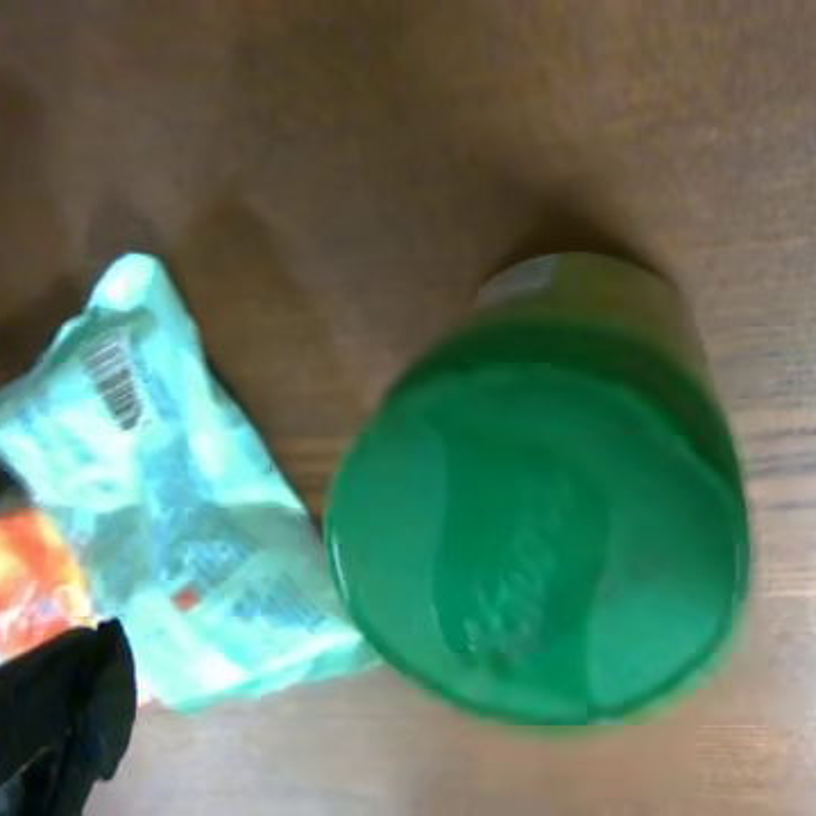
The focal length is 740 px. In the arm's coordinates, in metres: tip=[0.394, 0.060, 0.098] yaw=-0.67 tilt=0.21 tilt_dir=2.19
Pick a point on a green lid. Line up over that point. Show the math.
Green lid: pixel (536, 556)
Spot straight below the gripper: (491, 606)
Error right in the image ≈ 0.006 m
Error up in the image ≈ 0.009 m
Image right, in the arm's axes = (cos(yaw), sin(yaw)) = (cos(-0.67), sin(-0.67)) = (0.784, -0.621)
Image up, in the arm's axes = (-sin(yaw), cos(yaw)) = (0.621, 0.784)
Move = error right · image right + error up · image up = 0.006 · (0.784, -0.621) + 0.009 · (0.621, 0.784) = (0.010, 0.003) m
Goal = tip + move = (0.394, 0.060) + (0.010, 0.003) = (0.404, 0.063) m
Length of the move = √(0.010² + 0.003²) = 0.010 m
Lined up already (within 0.02 m)? 0.010 < 0.02, so yes
